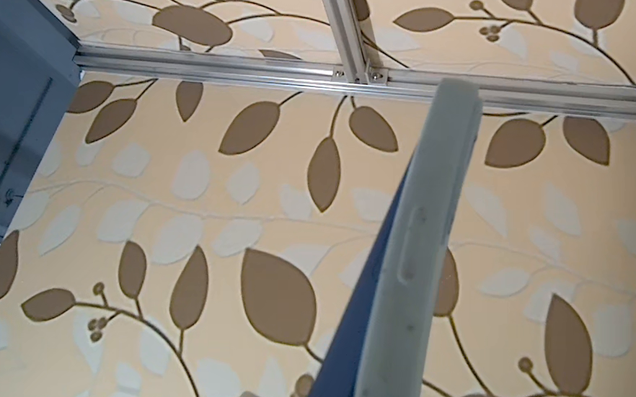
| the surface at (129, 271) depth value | 746mm |
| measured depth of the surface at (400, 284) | 91mm |
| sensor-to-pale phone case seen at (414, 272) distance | 92mm |
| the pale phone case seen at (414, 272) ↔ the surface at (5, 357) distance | 810mm |
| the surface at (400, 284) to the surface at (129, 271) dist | 718mm |
